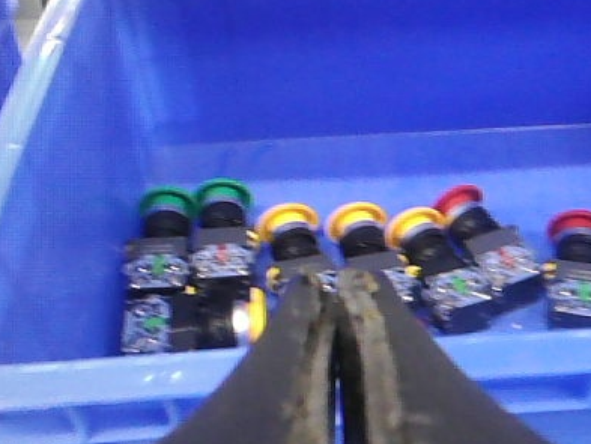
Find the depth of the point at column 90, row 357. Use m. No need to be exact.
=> About 0.38 m from the camera.
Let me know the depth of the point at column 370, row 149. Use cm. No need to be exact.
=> The depth is 54 cm.
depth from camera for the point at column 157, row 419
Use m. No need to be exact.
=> That's 0.24 m.
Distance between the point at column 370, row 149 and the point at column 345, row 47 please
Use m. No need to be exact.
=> Around 0.08 m, point to point.
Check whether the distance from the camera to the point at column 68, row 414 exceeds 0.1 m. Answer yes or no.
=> Yes.
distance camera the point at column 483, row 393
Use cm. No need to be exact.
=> 9 cm from the camera.
